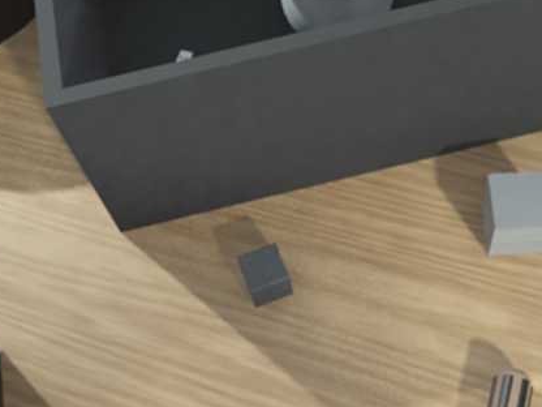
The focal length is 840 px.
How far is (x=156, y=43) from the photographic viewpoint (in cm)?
54.2

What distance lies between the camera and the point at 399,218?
1.519ft

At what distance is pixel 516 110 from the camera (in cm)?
45.5

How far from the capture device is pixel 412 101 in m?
0.428

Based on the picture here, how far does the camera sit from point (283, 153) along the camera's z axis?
445 mm

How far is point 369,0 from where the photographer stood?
475 millimetres

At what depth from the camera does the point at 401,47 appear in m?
0.391

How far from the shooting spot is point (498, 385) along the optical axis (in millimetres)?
396

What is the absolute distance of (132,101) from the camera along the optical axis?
38.4 centimetres
